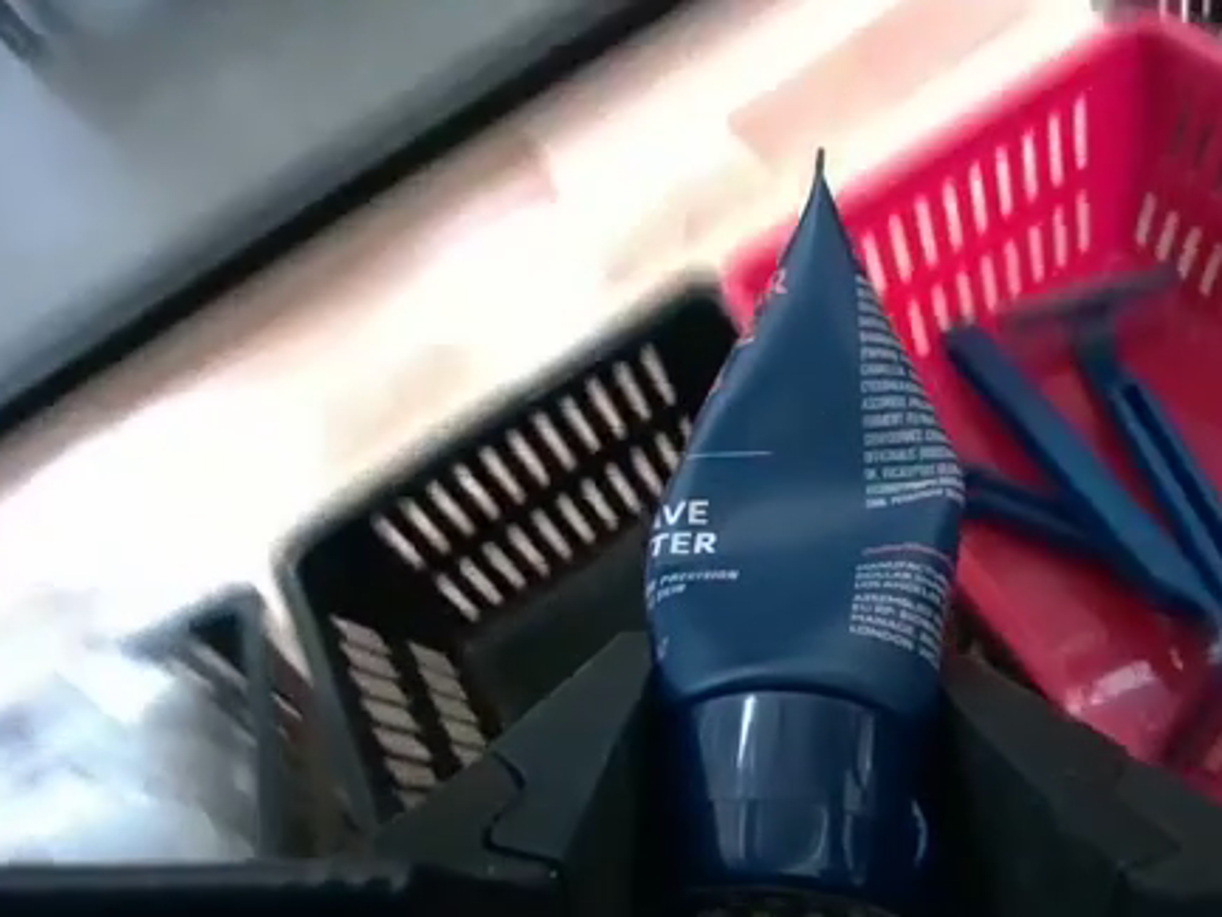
> Estimate the dark blue squeeze tube's real width, not how big it looks in the image. Report lengths in mm.
35 millimetres.
> Given the dark blue squeeze tube and the black basket at (464,574), return the one closer to the camera.
The dark blue squeeze tube.
